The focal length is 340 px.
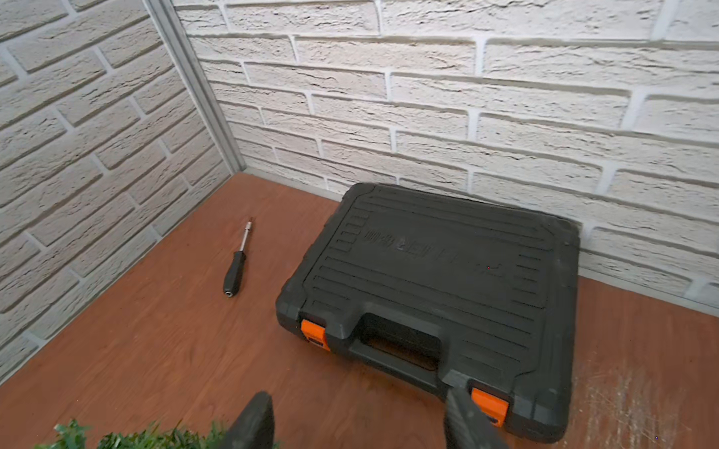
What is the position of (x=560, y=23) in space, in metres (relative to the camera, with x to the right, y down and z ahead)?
(0.203, -0.190, 0.336)

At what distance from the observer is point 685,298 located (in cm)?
46.5

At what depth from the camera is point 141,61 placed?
65.6 cm

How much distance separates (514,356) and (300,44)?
519mm

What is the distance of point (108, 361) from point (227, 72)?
1.757 feet

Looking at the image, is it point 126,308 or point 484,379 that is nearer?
point 484,379

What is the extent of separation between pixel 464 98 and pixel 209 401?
1.723 ft

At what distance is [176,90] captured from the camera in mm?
726

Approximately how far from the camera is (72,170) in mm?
607

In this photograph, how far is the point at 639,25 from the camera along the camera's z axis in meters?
0.309

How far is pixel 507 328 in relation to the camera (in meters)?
0.392

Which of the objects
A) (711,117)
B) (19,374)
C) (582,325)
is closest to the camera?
(711,117)

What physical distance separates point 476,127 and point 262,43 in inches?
15.45

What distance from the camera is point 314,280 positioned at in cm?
48.4

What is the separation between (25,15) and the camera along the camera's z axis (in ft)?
1.687

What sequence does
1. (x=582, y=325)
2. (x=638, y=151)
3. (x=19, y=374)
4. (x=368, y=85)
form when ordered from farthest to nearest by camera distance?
(x=19, y=374) > (x=368, y=85) > (x=582, y=325) > (x=638, y=151)

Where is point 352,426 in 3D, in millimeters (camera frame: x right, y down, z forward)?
(-9, 234, 422)

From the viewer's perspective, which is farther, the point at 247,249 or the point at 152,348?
the point at 247,249

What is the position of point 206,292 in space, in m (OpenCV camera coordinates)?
(-0.280, 0.115, 0.617)

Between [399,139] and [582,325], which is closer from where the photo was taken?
[582,325]

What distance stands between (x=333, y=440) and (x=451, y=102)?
1.431ft

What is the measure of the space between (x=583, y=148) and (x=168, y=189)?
788mm

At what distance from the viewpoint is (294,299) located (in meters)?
0.468
